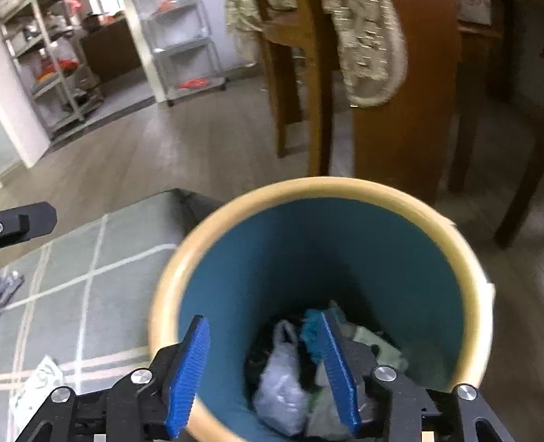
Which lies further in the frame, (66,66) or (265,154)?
(66,66)

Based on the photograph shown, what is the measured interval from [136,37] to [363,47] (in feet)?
5.211

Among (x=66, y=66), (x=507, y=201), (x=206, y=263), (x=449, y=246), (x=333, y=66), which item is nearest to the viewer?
(x=449, y=246)

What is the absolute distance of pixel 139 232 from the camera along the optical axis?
1.065ft

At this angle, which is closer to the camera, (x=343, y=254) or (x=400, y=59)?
(x=400, y=59)

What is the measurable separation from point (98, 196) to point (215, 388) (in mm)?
915

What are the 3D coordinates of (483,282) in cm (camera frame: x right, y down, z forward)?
(15.9, 4.1, 16.7)

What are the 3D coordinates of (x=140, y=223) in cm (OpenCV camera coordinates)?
(-16.7, 0.0, 33.7)

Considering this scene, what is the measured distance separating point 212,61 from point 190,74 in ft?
0.504

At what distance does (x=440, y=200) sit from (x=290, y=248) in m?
0.475

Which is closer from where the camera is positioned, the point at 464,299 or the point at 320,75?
the point at 464,299

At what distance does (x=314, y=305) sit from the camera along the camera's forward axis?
392 mm

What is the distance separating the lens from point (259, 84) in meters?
1.390

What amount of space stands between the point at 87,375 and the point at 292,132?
88.5 cm

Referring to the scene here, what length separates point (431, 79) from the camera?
233 mm

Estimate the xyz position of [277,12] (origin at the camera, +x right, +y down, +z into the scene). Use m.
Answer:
(0.016, -0.490, 0.539)

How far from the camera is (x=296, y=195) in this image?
0.283 m

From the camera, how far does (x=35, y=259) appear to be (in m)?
0.338

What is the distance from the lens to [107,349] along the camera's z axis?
216mm

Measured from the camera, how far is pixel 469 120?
0.479 metres

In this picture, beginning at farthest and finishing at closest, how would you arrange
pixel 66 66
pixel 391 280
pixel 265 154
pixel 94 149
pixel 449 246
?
pixel 66 66 → pixel 94 149 → pixel 265 154 → pixel 391 280 → pixel 449 246

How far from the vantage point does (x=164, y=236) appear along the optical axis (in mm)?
311

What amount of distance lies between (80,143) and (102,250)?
1.596 metres
